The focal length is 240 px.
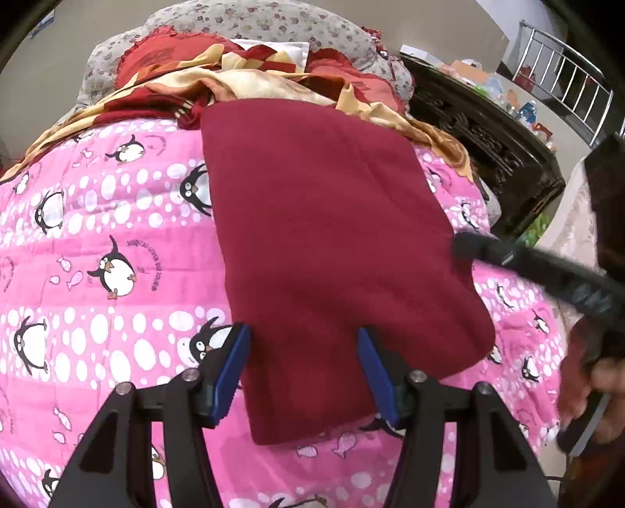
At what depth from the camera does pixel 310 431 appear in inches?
4.47

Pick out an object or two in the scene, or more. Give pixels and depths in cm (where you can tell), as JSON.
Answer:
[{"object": "bright pink bedspread", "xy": [97, 234], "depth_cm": 16.2}, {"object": "grey cover", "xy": [273, 19]}, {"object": "crumpled blanket", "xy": [242, 84], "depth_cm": 22.6}]

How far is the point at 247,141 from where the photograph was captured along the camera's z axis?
0.502 ft

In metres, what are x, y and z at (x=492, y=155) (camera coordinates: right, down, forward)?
(0.811, -0.475, 0.693)

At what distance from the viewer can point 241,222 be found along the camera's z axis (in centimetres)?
13.8

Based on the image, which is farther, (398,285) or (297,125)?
(297,125)

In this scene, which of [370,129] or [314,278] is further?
[370,129]

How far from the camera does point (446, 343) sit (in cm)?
12.5

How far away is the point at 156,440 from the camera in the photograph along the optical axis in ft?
0.327

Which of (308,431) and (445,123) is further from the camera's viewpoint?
(445,123)

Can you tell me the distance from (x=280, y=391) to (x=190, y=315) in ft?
0.295

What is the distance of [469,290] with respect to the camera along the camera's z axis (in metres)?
0.137

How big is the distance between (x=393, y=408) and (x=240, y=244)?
113mm

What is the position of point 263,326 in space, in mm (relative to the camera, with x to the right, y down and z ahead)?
(-20, 32, 123)

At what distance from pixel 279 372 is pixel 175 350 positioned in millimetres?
81

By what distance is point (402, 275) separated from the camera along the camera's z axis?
136 mm

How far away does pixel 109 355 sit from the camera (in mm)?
126

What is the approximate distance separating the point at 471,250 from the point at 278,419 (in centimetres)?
14.9
